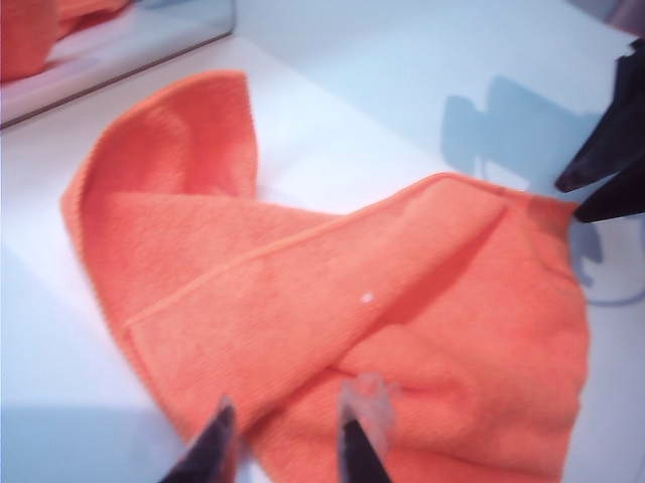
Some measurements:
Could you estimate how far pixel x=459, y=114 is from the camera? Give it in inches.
13.6 inches from the camera.
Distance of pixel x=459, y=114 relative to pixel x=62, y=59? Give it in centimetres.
They're about 25.8 centimetres apart.
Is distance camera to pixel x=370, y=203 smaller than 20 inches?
Yes
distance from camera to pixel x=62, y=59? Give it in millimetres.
That's 230 millimetres.
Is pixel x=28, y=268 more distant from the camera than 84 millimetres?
Yes
